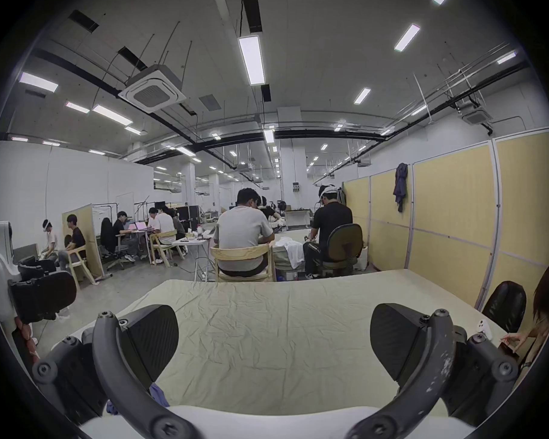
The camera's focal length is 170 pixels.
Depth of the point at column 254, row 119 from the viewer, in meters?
Approximately 5.75 m

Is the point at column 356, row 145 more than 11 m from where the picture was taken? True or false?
False

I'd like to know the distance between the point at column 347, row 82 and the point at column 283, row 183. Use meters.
Approximately 4.61 m

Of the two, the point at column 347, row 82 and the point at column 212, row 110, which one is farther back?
The point at column 212, row 110

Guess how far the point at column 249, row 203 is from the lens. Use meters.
Approximately 1.61 m

